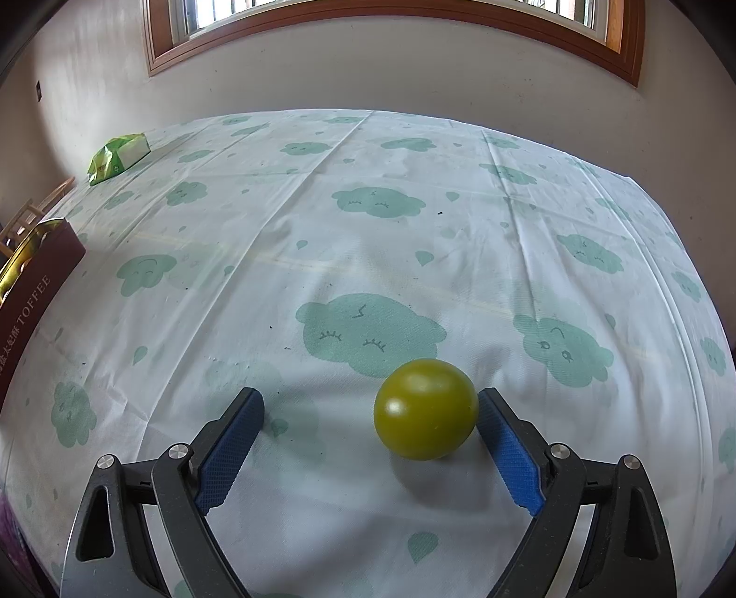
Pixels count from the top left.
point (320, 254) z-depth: 17.3 cm
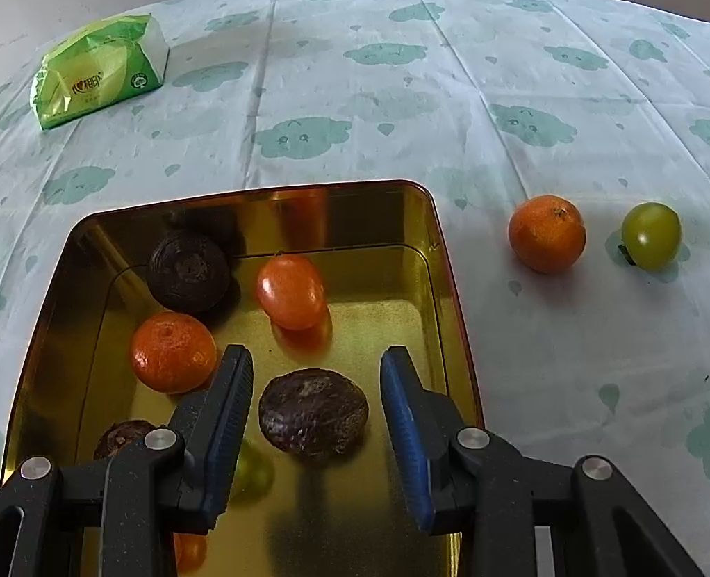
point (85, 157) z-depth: 28.6 cm
